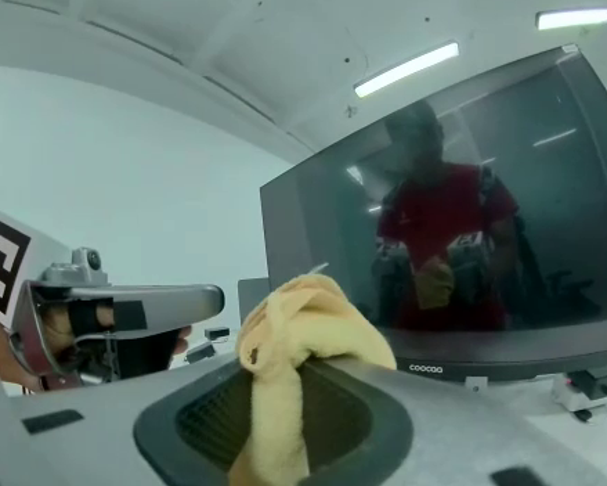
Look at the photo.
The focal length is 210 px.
depth of point (245, 255)
[cm]
178.7
How far is point (378, 108) to point (245, 255) (cm)?
299.4
Compared with point (284, 245), is point (129, 216) closer to the camera? Write 1 for yes and 0 for no.
0
